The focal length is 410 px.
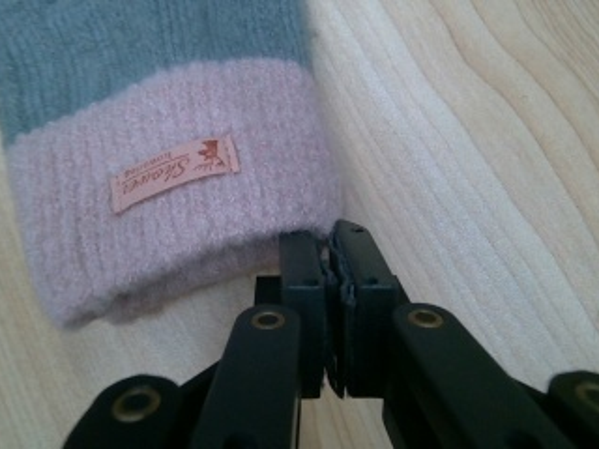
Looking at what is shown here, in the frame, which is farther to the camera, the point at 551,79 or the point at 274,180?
the point at 551,79

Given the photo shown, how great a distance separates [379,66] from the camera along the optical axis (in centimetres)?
14.2

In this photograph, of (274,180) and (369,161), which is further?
(369,161)

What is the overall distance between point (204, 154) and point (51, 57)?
2.50 inches

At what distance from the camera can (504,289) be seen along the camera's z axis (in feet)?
0.440

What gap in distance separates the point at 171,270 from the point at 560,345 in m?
0.123

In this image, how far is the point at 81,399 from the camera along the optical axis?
122mm

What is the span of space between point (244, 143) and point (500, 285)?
3.75 inches

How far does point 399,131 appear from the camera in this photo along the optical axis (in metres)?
0.139

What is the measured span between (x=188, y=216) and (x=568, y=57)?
144 mm

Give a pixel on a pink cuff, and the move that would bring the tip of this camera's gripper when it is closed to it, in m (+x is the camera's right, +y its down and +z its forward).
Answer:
[171, 225], offset (-0.034, -0.006, -0.022)

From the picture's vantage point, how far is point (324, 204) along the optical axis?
0.085m

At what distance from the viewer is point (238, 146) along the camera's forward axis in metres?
0.096

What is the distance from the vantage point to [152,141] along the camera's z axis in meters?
0.097

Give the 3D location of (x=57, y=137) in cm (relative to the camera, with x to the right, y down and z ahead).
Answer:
(-6.2, -2.2, 10.2)

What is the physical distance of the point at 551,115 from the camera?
143 mm

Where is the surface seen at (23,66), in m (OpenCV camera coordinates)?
(-0.079, -0.045, 0.113)

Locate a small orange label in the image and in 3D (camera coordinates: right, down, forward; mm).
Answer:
[175,173], at (-29, -12, 93)
